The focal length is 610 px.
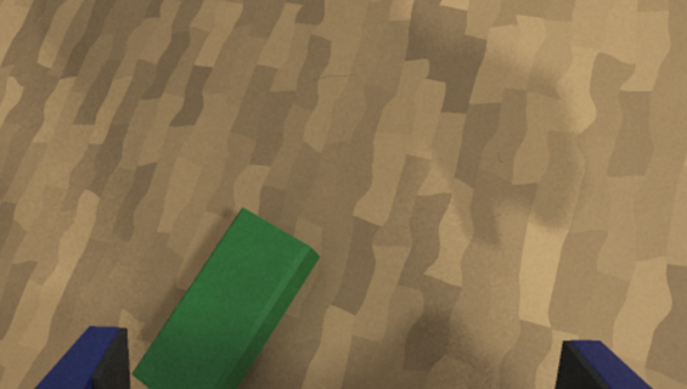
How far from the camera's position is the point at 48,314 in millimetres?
192

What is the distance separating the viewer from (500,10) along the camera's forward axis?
19.5cm

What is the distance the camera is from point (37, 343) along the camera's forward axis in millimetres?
189

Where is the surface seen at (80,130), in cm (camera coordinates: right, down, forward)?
(-9.6, -2.3, 21.7)

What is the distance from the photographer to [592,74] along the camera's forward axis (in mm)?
180

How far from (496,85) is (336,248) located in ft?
0.22

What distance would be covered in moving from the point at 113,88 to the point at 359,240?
112 mm

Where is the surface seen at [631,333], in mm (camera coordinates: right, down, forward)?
(70, 34, 154)

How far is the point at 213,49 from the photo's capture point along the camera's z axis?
216 mm

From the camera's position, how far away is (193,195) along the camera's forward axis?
196 mm

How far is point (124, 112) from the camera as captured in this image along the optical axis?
21.5 cm

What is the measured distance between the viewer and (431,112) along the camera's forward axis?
0.19m

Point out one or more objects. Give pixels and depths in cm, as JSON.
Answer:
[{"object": "block", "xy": [225, 319], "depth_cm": 16.4}]
